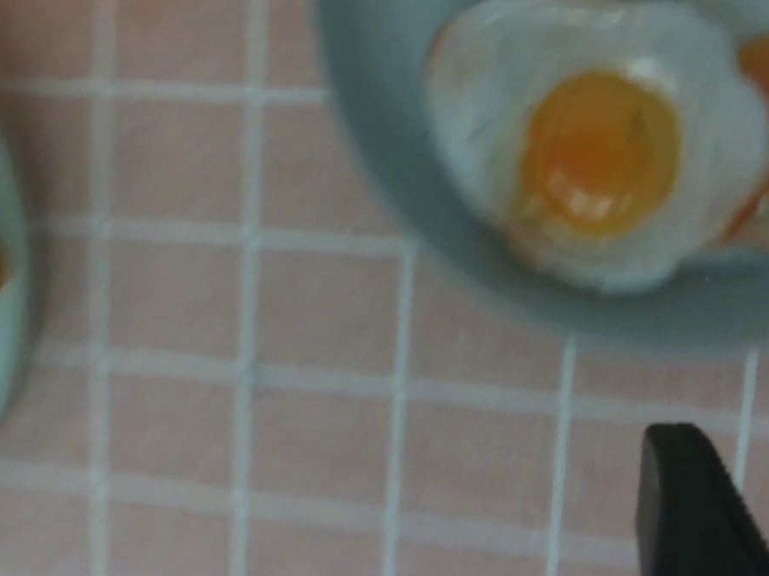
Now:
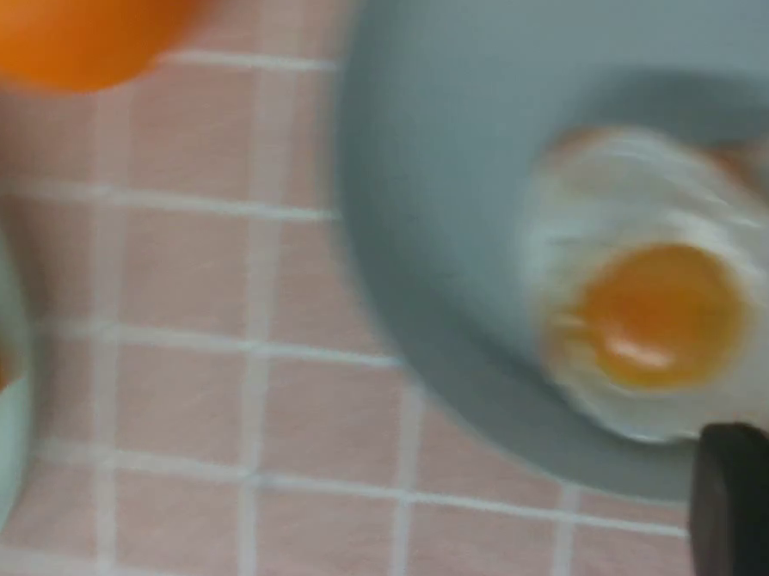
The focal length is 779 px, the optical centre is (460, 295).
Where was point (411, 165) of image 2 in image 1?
[403, 38]
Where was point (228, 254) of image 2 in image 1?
[222, 140]
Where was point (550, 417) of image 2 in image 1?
[548, 291]
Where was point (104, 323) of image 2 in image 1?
[99, 219]
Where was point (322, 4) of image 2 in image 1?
out of view
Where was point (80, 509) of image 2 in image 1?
[74, 415]
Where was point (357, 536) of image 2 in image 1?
[354, 431]
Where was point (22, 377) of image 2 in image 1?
[19, 276]
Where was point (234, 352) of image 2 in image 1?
[228, 243]
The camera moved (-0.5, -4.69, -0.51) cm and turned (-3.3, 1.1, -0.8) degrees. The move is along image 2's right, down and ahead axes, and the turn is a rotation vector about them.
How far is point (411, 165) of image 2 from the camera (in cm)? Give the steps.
Match in image 1: (403, 38)
Lens distortion: small
Corrected for the turn = (403, 38) rotated by (3.3, -1.1, 0.8) degrees = (391, -14)
Disparity in y = -14 - 165 = -179 px
Pixels from centre = -14 - 295 = -309 px
Depth = (focal length * move down - pixels from centre * move ahead) / disparity = (779 * (-4.69) - (-309) * (-0.51)) / (-179) = (-3653.51 - 157.59) / (-179) = -3811.1 / (-179) = 21.3 cm
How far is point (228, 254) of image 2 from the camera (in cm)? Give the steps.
Match in image 1: (222, 140)
Lens distortion: small
Corrected for the turn = (222, 140) rotated by (3.3, -1.1, 0.8) degrees = (205, 88)
Disparity in y = 88 - 254 = -166 px
Pixels from centre = 88 - 295 = -207 px
Depth = (focal length * move down - pixels from centre * move ahead) / disparity = (779 * (-4.69) - (-207) * (-0.51)) / (-166) = (-3653.51 - 105.57) / (-166) = -3759.08 / (-166) = 22.6 cm
